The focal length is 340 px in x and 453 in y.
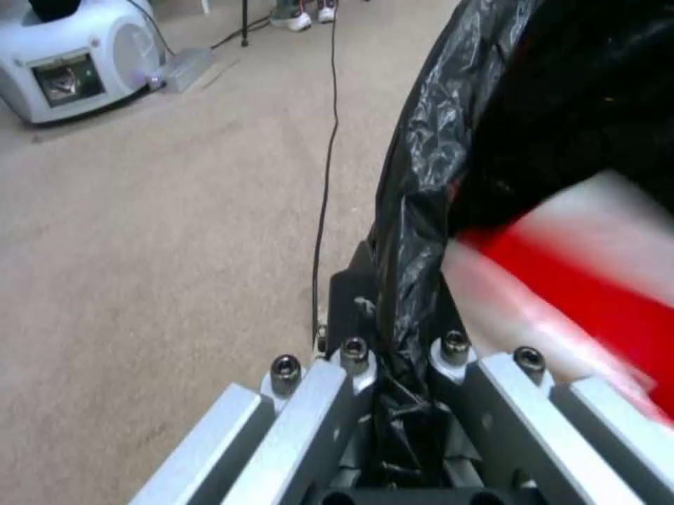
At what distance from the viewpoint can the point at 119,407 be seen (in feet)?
1.49

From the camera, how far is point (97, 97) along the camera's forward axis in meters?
1.07

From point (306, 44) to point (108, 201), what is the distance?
84.9 cm

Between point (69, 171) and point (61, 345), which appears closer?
point (61, 345)

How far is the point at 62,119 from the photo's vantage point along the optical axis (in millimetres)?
1099

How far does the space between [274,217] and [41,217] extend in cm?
56.4

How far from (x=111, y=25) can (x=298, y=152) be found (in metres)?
0.72

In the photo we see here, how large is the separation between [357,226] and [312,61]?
75.3 cm

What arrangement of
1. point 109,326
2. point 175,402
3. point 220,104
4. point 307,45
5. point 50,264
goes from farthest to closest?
1. point 307,45
2. point 220,104
3. point 50,264
4. point 109,326
5. point 175,402

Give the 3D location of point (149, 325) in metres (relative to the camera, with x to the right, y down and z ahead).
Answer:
(-0.296, 0.082, 0.537)

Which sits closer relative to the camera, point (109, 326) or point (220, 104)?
point (109, 326)

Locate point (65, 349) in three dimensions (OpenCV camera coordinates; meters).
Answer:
(-0.422, 0.110, 0.526)

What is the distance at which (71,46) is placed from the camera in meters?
0.98

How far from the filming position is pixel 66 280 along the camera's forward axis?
0.63 meters

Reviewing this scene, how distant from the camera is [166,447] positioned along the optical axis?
0.41 meters

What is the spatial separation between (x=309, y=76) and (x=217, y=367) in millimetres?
853

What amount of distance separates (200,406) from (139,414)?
83mm

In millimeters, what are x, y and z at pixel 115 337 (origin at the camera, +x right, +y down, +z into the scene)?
(-347, 97, 531)

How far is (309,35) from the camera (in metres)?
1.38

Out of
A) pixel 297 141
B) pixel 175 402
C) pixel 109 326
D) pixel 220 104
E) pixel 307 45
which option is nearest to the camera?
pixel 175 402

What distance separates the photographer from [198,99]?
109.5 centimetres

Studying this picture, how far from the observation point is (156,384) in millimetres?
468

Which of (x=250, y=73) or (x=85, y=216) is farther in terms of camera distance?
(x=250, y=73)
